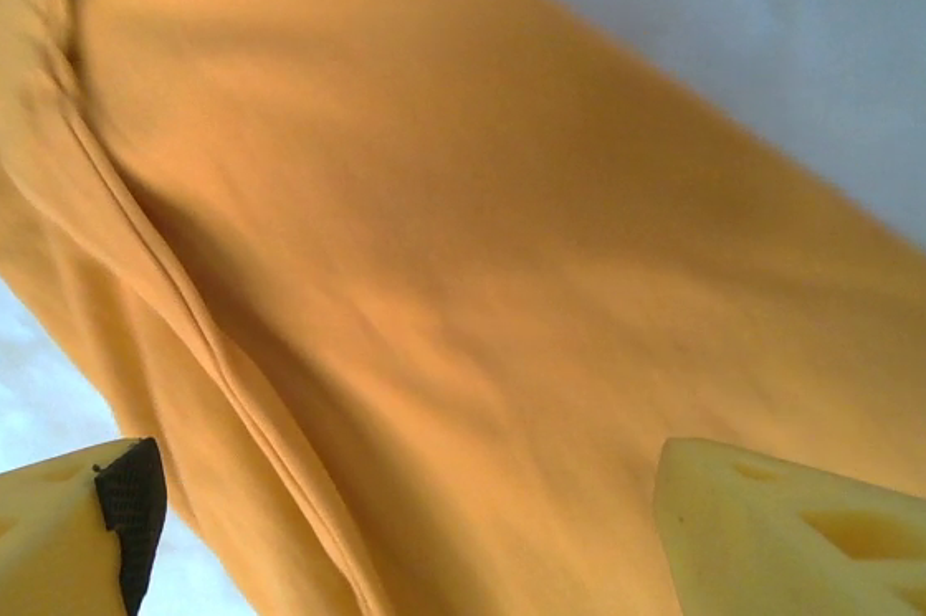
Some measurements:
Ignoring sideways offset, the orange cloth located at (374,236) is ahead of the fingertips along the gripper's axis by 92 mm.
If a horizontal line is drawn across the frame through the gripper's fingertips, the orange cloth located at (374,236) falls above it.
